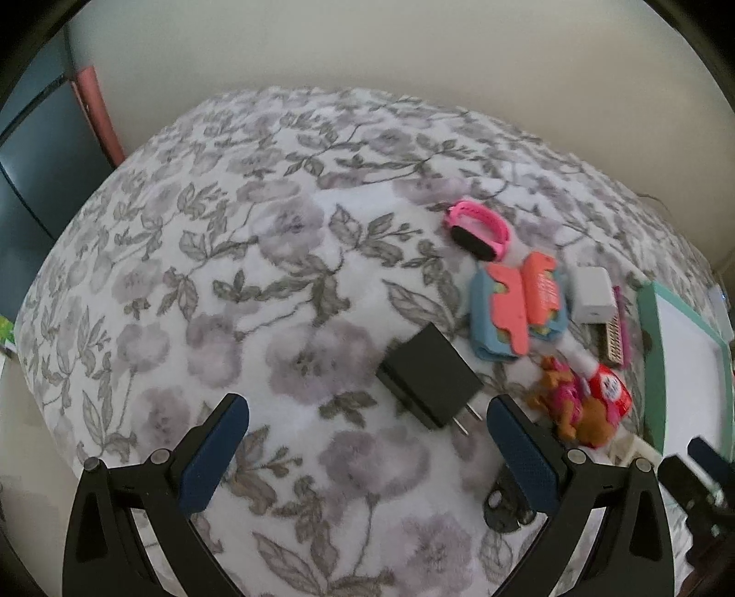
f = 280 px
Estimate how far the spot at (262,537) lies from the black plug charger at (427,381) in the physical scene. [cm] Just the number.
13.0
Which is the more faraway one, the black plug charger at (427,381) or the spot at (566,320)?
spot at (566,320)
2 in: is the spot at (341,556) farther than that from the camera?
Yes
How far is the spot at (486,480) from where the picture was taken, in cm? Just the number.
13.3
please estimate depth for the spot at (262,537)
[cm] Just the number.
11.5
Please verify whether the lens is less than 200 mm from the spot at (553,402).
Yes
